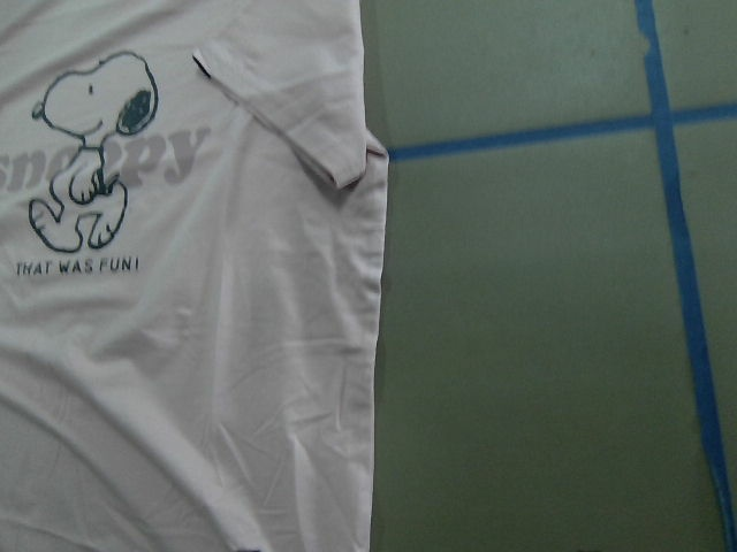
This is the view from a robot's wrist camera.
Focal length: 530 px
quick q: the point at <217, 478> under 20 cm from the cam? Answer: No
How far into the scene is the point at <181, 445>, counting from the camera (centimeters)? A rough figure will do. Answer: About 35 cm
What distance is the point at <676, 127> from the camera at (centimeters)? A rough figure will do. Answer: About 31 cm
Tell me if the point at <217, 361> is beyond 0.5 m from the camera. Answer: No
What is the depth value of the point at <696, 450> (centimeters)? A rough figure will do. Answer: About 28 cm
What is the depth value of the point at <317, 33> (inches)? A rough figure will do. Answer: About 15 in
